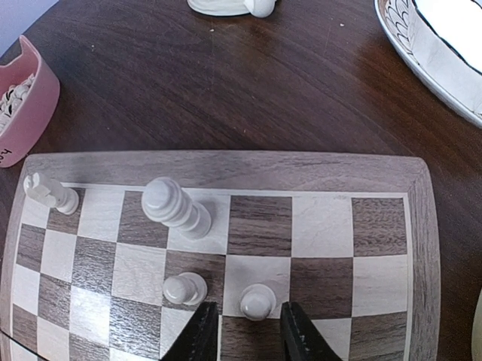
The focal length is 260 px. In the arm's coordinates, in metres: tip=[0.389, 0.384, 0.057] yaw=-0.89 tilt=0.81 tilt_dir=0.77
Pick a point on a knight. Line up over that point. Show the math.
Knight: pixel (49, 192)
Where the gripper would land: (251, 311)
Error right in the picture ≈ -0.106 m
Error up in the picture ≈ 0.051 m
Picture right, in the arm's axes = (cos(yaw), sin(yaw)) = (cos(-0.89), sin(-0.89)) = (0.629, -0.777)
Picture up, in the arm's axes = (-sin(yaw), cos(yaw)) = (0.777, 0.629)
Move = error right × picture right + error up × picture up = -0.106 × (0.629, -0.777) + 0.051 × (0.777, 0.629) = (-0.027, 0.114) m
Target = tip + move = (0.389, 0.384) + (-0.027, 0.114) = (0.362, 0.498) m
Length of the move = √((-0.027)² + 0.114²) = 0.117 m
Lined up to begin with (within 0.02 m)? 0.117 ≥ 0.02, so no
